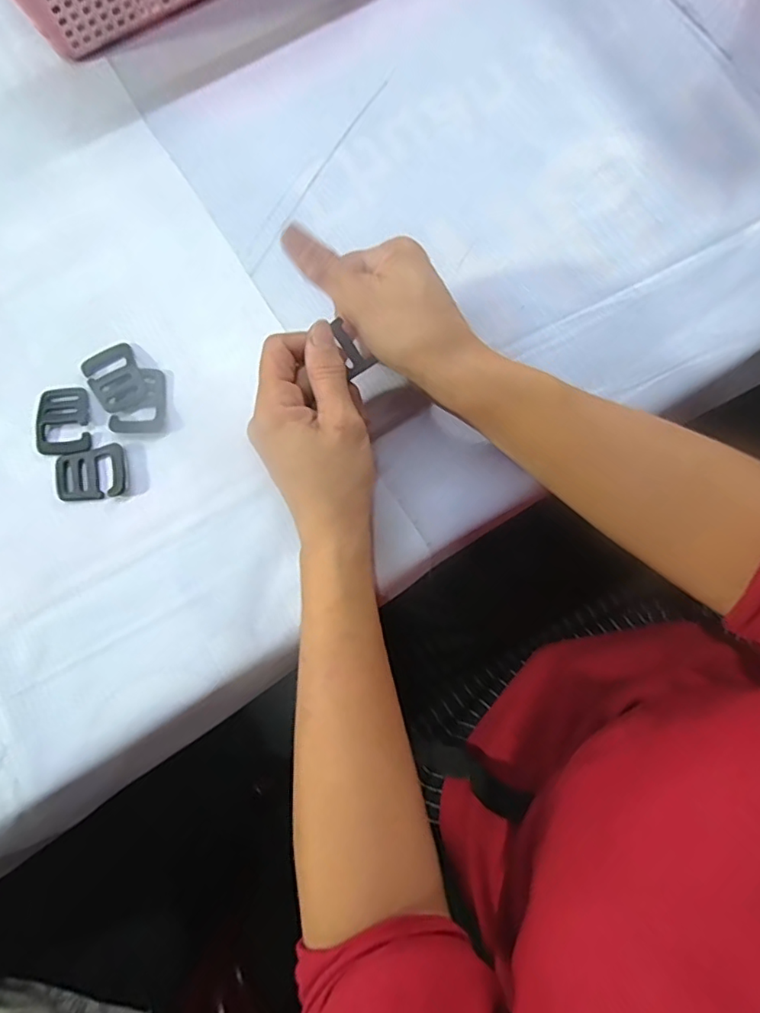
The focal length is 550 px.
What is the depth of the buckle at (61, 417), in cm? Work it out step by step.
Opposite edges: (63, 388), (63, 456)
True size ≈ 4.3 cm
Size in pixels = 456 − 388 = 68 px
Distance = focal length × true size ÷ size in pixels = 550 × 4.3 ÷ 68 = 34.8 cm
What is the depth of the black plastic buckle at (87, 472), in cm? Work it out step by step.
Opposite edges: (55, 472), (127, 472)
True size ≈ 4.5 cm
Size in pixels = 127 − 55 = 72 px
Distance = focal length × true size ÷ size in pixels = 550 × 4.5 ÷ 72 = 34.4 cm
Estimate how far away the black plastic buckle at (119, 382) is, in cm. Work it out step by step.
Opposite edges: (102, 351), (132, 410)
True size ≈ 4.2 cm
Size in pixels = √((132 − 102)² + (410 − 351)²) = 66 px
Distance = focal length × true size ÷ size in pixels = 550 × 4.2 ÷ 66 = 35.0 cm
